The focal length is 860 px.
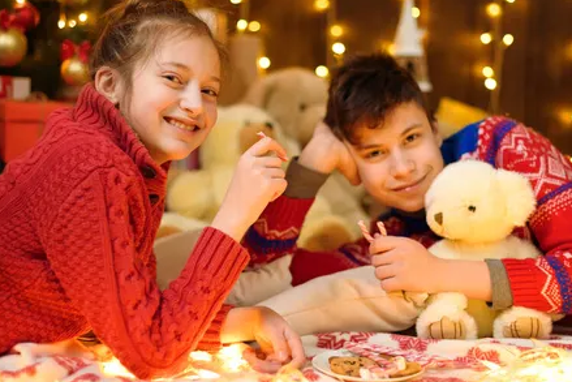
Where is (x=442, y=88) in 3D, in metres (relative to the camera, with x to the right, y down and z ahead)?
(0.58, -0.38, 3.17)

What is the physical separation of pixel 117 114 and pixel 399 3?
6.59 ft

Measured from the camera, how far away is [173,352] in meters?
1.21

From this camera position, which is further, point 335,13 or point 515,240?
point 335,13

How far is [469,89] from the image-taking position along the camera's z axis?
316 cm

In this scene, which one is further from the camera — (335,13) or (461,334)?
(335,13)

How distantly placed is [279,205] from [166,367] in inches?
26.8

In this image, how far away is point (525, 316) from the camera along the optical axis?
156cm

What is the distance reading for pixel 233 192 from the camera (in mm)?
1309

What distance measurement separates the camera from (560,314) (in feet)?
5.33

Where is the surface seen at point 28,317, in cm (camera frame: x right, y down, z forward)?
(-39, 19, 129)

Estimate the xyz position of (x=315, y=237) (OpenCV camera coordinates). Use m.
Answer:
(0.08, 0.12, 2.23)

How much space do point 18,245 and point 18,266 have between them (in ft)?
0.10

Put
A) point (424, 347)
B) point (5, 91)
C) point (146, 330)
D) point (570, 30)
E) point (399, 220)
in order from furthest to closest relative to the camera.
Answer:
1. point (570, 30)
2. point (5, 91)
3. point (399, 220)
4. point (424, 347)
5. point (146, 330)

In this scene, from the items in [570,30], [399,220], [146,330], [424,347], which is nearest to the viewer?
[146,330]

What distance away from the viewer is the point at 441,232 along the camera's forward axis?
5.36 feet

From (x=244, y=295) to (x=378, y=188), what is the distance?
0.36 metres

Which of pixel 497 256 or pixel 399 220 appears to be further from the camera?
pixel 399 220

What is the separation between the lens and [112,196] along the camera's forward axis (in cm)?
119

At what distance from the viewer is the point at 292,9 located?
314 cm

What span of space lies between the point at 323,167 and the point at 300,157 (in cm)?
7

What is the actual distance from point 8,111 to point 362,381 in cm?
132

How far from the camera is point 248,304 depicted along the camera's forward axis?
1.79 m
